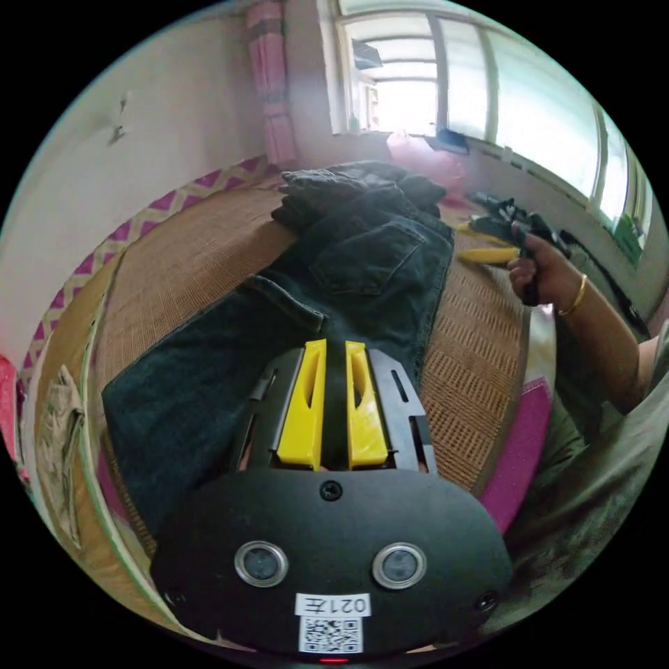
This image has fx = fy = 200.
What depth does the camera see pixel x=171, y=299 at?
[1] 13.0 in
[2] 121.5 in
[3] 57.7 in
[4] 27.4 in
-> [1]
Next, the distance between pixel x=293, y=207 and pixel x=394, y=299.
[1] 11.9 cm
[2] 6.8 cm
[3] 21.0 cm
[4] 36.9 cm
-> [4]
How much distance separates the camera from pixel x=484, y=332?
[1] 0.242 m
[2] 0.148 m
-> [1]
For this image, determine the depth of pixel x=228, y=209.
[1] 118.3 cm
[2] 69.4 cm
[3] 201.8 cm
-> [2]
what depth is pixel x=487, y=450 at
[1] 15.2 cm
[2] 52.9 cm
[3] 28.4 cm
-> [1]
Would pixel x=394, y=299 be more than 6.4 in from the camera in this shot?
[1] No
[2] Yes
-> [2]
